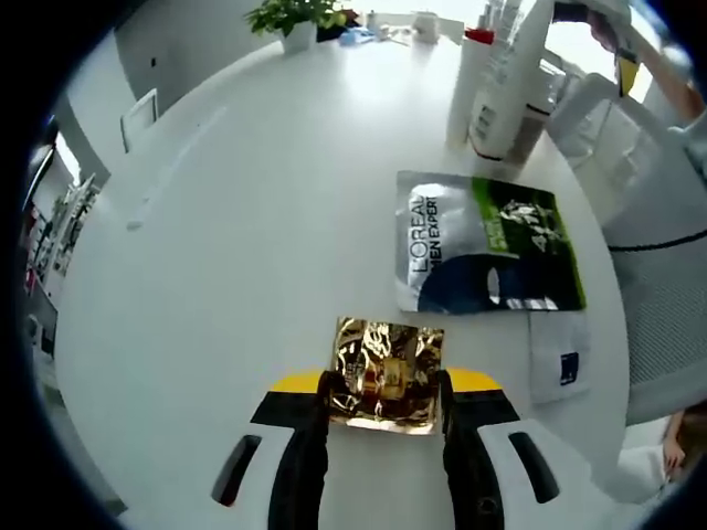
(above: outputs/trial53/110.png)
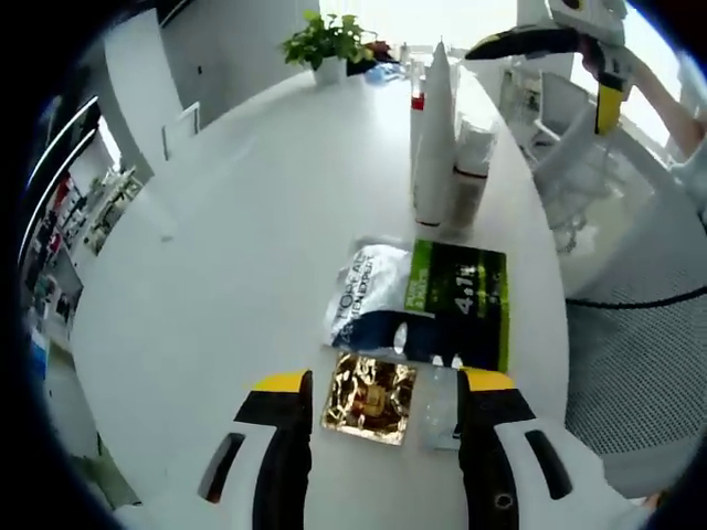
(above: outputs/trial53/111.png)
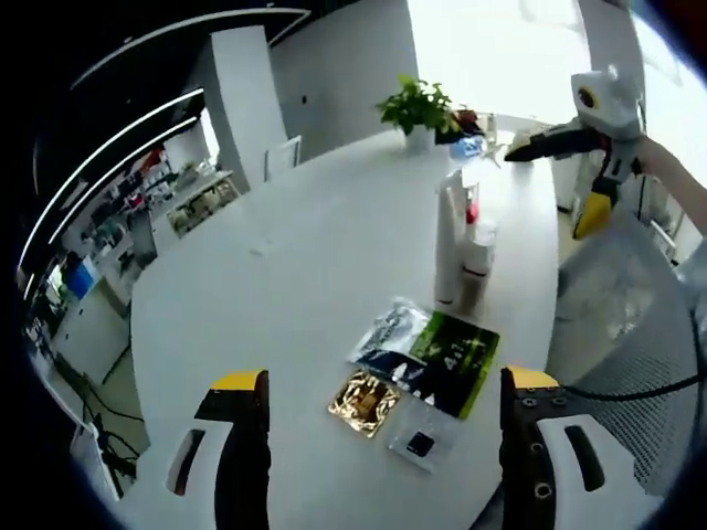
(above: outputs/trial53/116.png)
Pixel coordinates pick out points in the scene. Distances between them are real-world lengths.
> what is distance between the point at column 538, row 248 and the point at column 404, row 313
288 millimetres
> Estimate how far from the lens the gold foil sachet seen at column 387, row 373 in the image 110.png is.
118 millimetres
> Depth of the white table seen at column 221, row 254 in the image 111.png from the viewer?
250 millimetres
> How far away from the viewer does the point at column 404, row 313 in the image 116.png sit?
315 millimetres
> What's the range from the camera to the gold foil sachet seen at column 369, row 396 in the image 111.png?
159 millimetres
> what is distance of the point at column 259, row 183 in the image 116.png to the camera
2316 millimetres
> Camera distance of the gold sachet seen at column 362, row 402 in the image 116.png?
231 millimetres
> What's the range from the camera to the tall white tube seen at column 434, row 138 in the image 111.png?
128 millimetres
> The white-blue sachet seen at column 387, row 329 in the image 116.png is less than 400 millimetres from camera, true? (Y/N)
Y
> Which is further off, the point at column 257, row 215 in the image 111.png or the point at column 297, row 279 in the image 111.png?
the point at column 257, row 215 in the image 111.png
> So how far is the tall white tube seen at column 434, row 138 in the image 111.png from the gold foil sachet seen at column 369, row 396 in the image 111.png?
186 millimetres
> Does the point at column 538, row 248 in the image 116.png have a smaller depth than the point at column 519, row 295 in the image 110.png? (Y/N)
N
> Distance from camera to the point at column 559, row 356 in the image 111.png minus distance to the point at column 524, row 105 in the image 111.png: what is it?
-1112 millimetres
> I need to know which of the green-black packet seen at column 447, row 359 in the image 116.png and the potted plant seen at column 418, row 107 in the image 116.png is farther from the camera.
the potted plant
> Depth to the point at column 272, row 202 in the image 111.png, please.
290 millimetres
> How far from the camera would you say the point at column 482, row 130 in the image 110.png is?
137 millimetres
